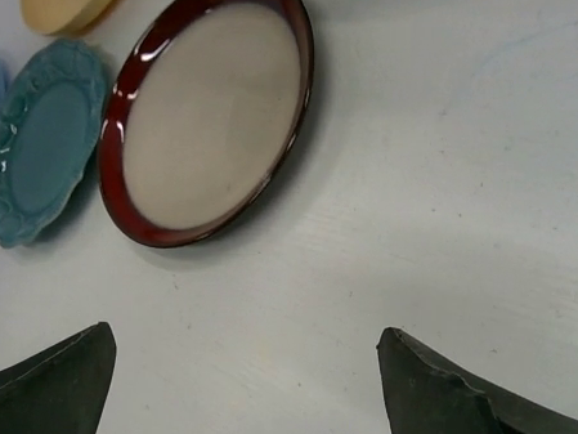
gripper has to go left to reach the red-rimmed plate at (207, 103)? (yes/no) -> Yes
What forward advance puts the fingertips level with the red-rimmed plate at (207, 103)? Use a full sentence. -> The forward offset of the red-rimmed plate at (207, 103) from the gripper's fingertips along the gripper's pointing direction is 257 mm.
